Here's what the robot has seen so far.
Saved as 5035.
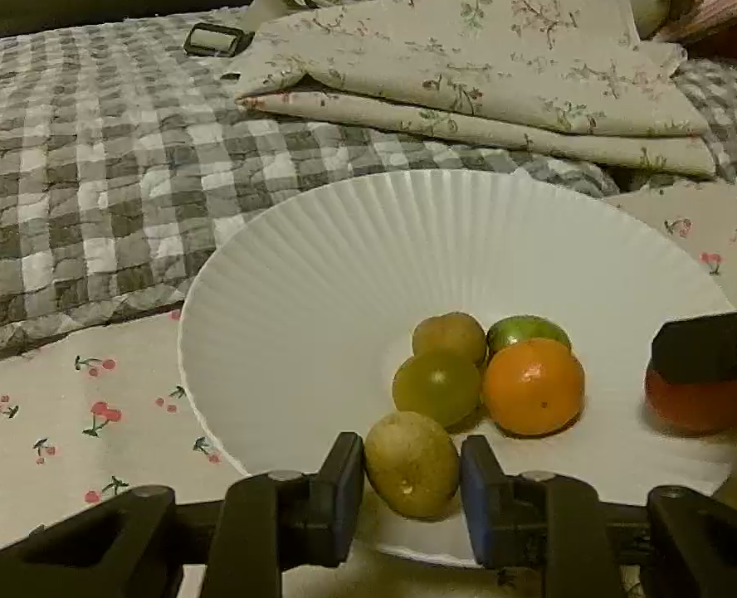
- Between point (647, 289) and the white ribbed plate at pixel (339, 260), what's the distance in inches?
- The distance is about 5.3 in.
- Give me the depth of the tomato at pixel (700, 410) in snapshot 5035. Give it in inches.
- I'd say 6.5 in.
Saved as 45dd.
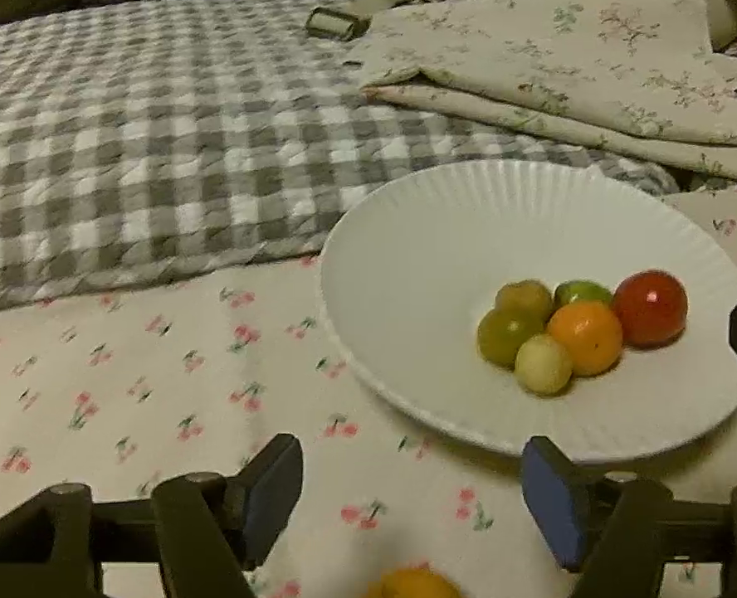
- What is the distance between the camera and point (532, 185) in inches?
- Estimated at 13.7 in.
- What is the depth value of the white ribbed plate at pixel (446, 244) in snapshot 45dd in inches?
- Around 13.0 in.
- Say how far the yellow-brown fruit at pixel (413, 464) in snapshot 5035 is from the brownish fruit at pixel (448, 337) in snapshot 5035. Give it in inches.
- I get 3.4 in.
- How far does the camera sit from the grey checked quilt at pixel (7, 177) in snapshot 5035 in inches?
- About 10.5 in from the camera.
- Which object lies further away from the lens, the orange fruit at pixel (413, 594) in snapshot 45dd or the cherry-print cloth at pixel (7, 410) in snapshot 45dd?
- I think the cherry-print cloth.
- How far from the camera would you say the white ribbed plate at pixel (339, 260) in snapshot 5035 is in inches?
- The white ribbed plate at pixel (339, 260) in snapshot 5035 sits about 10.7 in away.
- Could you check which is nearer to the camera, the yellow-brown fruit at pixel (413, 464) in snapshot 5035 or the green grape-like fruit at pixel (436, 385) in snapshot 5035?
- The yellow-brown fruit is closer.
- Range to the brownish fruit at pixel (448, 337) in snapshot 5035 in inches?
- Somewhere near 8.9 in.
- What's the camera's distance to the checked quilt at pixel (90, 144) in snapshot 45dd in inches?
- The depth is 13.3 in.
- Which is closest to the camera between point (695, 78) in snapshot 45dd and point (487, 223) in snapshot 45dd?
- It's point (487, 223) in snapshot 45dd.
